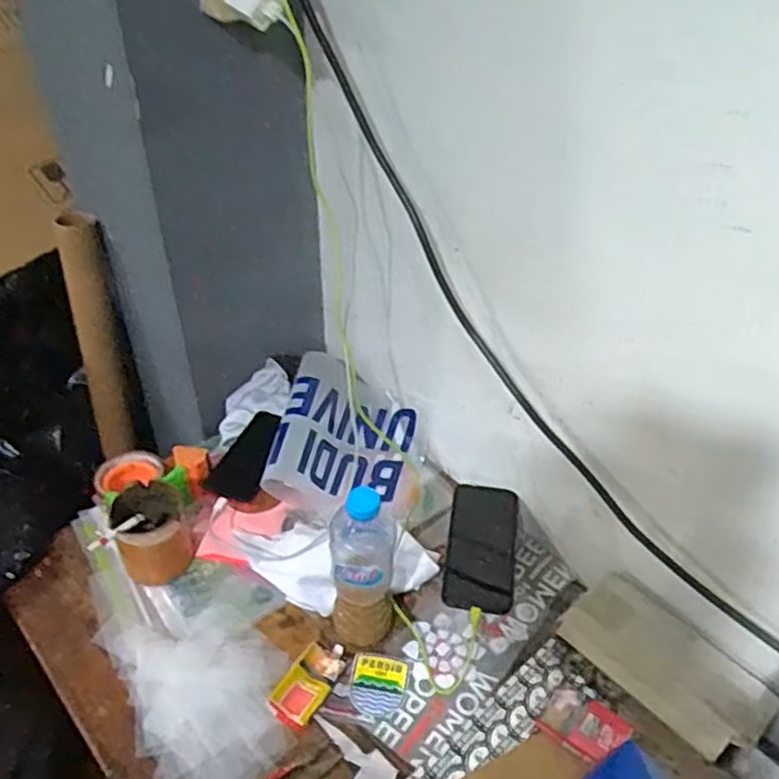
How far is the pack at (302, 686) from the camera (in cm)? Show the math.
Edges: (339, 645), (282, 722)
Actual size ≈ 10.0 cm
Apparent size = √((339 − 282)² + (722 − 645)²) = 96 px
Focal length ≈ 730 px
Depth = focal length × actual size ÷ apparent size = 730 × 10.0 ÷ 96 = 76.0 cm
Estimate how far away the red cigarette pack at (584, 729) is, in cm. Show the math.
Edges: (548, 700), (617, 748)
Actual size ≈ 7.9 cm
Apparent size = √((617 − 548)² + (748 − 700)²) = 84 px
Depth = focal length × actual size ÷ apparent size = 730 × 7.9 ÷ 84 = 68.7 cm
